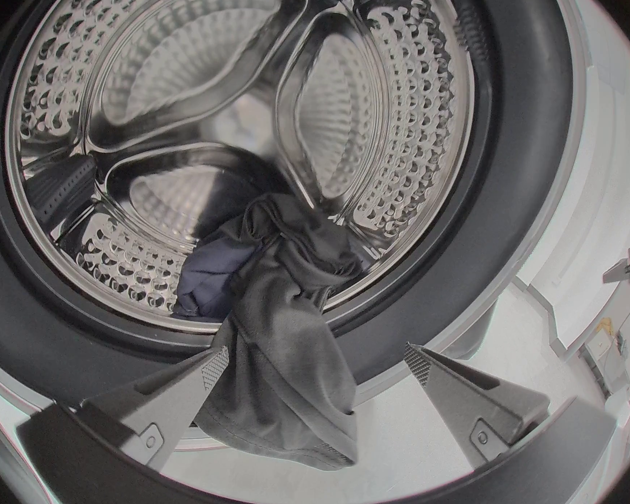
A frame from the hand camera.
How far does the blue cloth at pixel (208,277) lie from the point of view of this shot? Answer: 20.7 cm
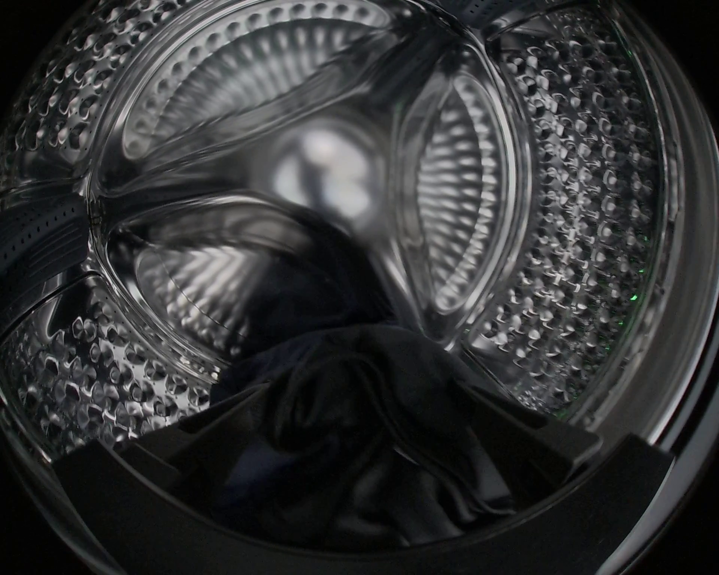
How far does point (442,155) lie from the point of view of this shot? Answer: 15.1 cm
